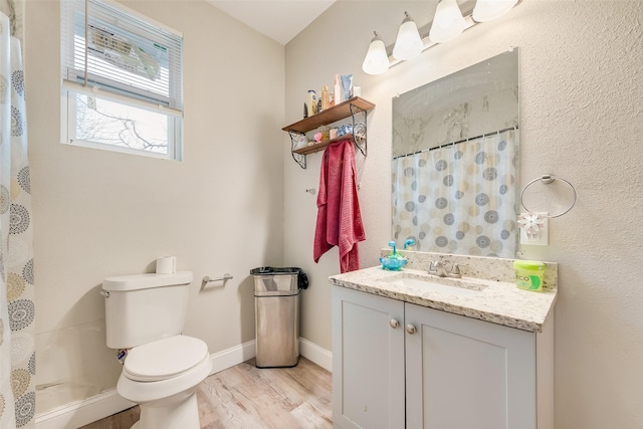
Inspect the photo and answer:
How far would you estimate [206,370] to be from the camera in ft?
4.12

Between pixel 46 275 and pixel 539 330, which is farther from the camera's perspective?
pixel 46 275

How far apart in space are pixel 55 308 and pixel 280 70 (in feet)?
7.48

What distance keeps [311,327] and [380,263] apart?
0.86m

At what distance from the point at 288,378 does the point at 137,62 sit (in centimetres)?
235

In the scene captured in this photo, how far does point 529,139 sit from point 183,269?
80.8 inches

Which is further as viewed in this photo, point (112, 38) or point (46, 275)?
point (112, 38)

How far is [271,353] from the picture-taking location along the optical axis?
6.48ft

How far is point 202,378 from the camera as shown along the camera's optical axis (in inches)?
48.3

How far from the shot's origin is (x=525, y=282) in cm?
104

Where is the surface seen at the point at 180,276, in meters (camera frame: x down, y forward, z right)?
(0.38, 1.59, -0.85)

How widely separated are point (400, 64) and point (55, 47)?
73.6 inches

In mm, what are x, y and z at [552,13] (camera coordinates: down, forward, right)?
(-823, 1080, 945)

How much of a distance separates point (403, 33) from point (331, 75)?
694mm

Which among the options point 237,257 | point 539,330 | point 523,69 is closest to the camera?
point 539,330

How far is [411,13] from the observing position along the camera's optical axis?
150cm

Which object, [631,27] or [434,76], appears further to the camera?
[434,76]

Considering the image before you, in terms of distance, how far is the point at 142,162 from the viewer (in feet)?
5.36

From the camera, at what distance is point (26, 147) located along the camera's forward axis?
1.20 metres

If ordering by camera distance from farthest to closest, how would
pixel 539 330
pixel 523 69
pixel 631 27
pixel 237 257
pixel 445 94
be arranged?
pixel 237 257
pixel 445 94
pixel 523 69
pixel 631 27
pixel 539 330

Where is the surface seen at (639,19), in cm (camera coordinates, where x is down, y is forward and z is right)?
(-67, 91, 110)

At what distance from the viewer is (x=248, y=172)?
2131 mm

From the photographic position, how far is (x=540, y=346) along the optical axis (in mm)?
786
